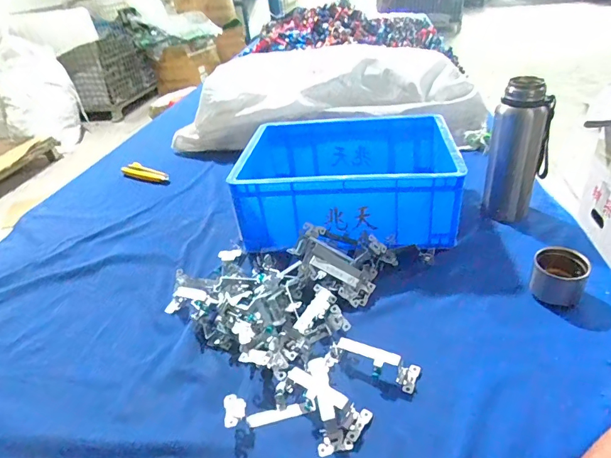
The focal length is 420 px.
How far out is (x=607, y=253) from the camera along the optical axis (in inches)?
45.36

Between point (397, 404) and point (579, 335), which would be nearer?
point (397, 404)

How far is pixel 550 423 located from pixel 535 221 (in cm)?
36.8

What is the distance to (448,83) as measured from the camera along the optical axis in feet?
3.114

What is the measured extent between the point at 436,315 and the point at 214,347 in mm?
284

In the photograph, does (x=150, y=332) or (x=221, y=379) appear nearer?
(x=221, y=379)

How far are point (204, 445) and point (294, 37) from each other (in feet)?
5.191

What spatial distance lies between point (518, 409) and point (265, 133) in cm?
61.3

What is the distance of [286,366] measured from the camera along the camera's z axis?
46.5 centimetres

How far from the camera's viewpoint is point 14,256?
756 mm

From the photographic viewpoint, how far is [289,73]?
1.070m

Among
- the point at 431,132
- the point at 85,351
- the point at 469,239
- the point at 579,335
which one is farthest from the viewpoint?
the point at 431,132

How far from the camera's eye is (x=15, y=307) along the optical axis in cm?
64.6

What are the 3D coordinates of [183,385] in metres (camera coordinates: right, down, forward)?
(-0.138, 0.178, 0.487)

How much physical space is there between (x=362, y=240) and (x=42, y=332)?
45.3cm

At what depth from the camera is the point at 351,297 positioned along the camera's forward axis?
549 mm

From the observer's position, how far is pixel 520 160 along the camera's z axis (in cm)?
64.5

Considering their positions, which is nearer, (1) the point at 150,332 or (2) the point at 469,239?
(1) the point at 150,332

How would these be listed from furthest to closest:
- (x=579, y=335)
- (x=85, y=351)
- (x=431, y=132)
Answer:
(x=431, y=132), (x=85, y=351), (x=579, y=335)

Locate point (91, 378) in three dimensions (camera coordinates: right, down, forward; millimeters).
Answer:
(-251, 176, 516)

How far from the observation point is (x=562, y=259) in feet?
1.692

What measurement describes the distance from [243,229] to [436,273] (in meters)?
0.294

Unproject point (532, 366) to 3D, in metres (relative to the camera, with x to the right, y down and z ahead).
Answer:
(0.253, 0.153, 0.452)
